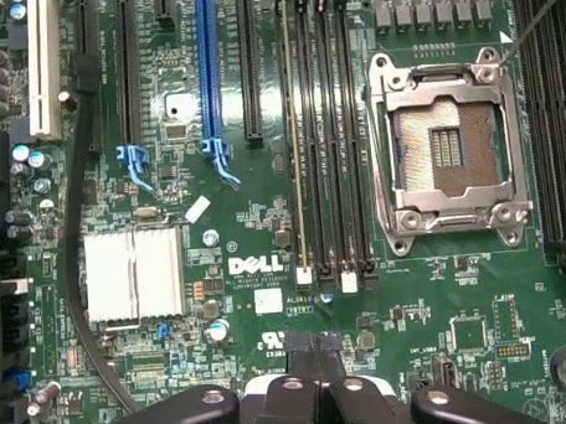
camera to the point at (149, 133) distance pls -> 24.7 centimeters
Between the point at (308, 361) and the point at (291, 138), which is further from where the shot was taken? -> the point at (291, 138)
Could you estimate how far the point at (260, 293) is from the camera? -> 24.0 centimeters
What depth would a depth sensor at the camera report for the point at (499, 175)? -> 24.2 centimeters
Depth reading at the point at (87, 181)? -> 24.4 centimeters
Less than 17 centimeters between the lens and the point at (340, 296)? Return a boolean. -> false
